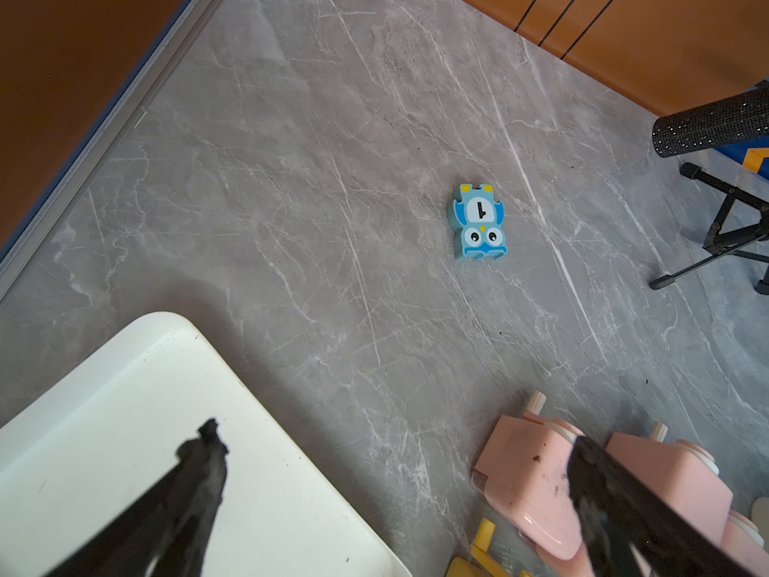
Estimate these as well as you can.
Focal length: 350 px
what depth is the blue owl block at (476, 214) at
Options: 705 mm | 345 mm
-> 345 mm
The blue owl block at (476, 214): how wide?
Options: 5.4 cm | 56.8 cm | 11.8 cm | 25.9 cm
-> 5.4 cm
